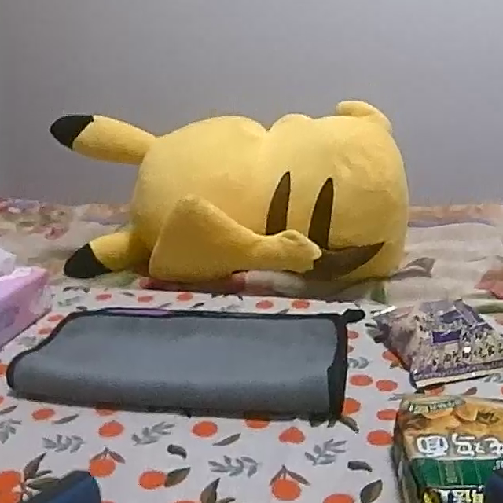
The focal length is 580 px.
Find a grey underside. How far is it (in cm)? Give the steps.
Pixel: (237, 363)
Opposite edges: (17, 360), (329, 365)
Size in pixels = √((329 - 17)² + (365 - 360)²) = 312 px
True size ≈ 28.8 cm
Distance from the camera = focal length × true size / size in pixels = 580 × 28.8 / 312 = 53.5 cm
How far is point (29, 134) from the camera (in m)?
1.865
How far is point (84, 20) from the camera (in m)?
1.657
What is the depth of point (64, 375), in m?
0.484
